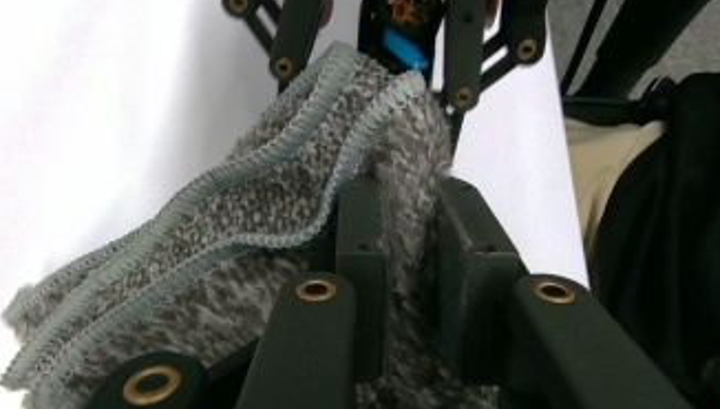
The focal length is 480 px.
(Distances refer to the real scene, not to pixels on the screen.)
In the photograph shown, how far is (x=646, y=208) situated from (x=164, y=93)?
0.951 ft

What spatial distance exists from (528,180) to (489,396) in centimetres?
13.7

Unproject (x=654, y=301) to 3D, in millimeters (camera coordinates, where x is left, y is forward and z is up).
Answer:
(-170, 277, -56)

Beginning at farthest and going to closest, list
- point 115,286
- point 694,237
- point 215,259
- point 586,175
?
point 586,175, point 694,237, point 115,286, point 215,259

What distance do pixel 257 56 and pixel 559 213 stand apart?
0.150 metres

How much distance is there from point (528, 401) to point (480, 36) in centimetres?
9.2

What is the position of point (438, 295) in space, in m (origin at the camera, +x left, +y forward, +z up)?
(-0.015, 0.093, -0.017)

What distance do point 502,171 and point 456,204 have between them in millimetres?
124

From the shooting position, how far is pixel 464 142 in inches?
8.30

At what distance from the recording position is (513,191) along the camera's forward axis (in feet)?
0.678

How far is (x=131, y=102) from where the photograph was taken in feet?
0.673

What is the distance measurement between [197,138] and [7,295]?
0.092 m

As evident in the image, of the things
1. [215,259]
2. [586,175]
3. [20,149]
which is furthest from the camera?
[586,175]

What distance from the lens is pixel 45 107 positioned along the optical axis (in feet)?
0.661

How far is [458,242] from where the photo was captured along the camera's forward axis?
8.3 centimetres

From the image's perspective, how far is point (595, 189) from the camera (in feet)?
1.054

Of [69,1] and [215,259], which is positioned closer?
[215,259]

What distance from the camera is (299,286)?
0.072 m

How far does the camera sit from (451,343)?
0.084 meters

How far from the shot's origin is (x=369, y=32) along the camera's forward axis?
149 mm

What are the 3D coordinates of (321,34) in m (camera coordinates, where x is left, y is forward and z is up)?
(0.018, 0.217, 0.078)

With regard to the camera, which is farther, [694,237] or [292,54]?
[694,237]

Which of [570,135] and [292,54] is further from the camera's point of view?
[570,135]
